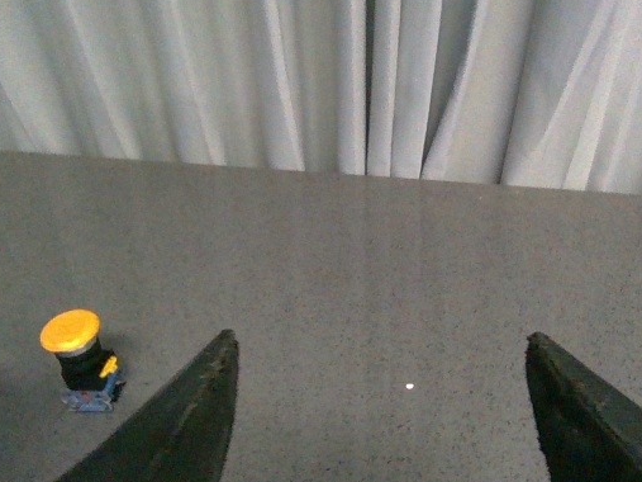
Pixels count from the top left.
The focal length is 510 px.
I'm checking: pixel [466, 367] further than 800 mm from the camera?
no
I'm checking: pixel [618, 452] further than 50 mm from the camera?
yes
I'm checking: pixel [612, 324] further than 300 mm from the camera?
yes
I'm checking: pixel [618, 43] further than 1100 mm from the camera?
no
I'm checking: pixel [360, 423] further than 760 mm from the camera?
no
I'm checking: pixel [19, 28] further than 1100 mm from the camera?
no
